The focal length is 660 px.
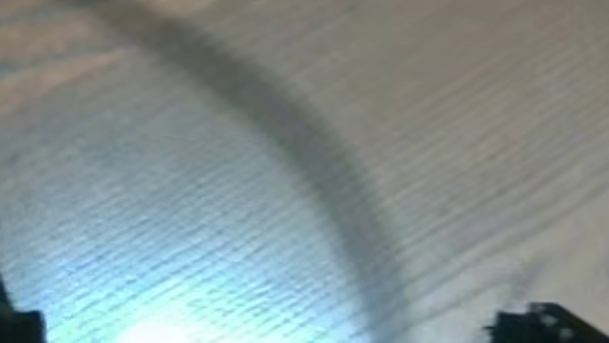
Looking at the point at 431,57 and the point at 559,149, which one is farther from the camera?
the point at 559,149

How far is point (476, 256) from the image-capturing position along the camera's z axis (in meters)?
0.324

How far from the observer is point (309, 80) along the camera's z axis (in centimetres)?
28.3

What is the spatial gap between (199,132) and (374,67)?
0.083 m

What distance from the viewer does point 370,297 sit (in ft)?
1.008

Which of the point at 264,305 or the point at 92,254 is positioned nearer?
the point at 92,254

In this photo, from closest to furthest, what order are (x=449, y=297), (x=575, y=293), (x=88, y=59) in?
(x=88, y=59), (x=449, y=297), (x=575, y=293)

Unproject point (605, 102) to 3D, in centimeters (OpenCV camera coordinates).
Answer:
(15.2, -3.6, 33.9)

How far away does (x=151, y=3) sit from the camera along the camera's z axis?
255 mm

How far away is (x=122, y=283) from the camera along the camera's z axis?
26.7 centimetres

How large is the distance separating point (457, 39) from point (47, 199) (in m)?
0.192

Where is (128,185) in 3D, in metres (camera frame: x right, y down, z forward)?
(-0.070, 0.005, 0.262)

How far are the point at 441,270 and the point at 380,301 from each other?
0.110 feet

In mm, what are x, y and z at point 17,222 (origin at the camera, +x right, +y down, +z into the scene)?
(-110, 19, 250)

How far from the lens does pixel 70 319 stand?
262 mm

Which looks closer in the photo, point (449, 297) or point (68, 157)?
point (68, 157)

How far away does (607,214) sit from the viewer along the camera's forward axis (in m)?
0.349

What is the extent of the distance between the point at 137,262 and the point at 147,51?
0.085 m

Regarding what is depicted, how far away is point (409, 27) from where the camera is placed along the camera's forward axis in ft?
0.970

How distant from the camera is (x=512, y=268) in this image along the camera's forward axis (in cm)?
33.3

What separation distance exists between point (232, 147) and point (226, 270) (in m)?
0.052

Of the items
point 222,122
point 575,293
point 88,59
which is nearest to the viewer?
point 88,59
